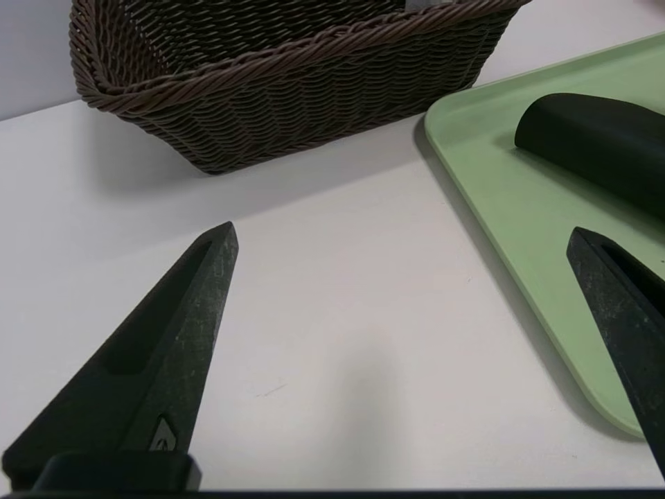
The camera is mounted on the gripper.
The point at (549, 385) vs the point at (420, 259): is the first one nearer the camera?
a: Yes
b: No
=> a
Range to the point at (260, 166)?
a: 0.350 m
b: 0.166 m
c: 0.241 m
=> a
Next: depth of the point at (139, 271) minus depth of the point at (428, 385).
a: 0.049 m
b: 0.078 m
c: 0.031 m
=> b
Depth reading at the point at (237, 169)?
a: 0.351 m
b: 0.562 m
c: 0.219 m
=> a
